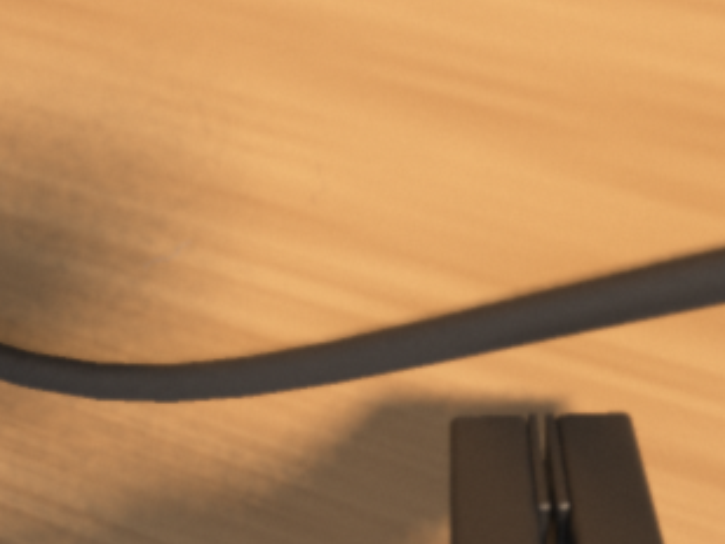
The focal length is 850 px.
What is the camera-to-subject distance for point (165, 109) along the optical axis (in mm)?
124

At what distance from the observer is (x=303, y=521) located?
6.84 inches

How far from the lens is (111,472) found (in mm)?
191

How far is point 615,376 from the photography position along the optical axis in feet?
0.391

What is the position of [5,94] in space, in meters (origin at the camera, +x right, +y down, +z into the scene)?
(-0.054, -0.027, 0.135)

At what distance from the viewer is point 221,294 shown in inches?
5.62

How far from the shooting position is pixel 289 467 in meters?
0.165

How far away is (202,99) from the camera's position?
12.0cm

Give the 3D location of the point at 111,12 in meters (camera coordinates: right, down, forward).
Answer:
(-0.034, -0.035, 0.117)

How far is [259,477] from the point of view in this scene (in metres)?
0.170

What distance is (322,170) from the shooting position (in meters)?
0.119
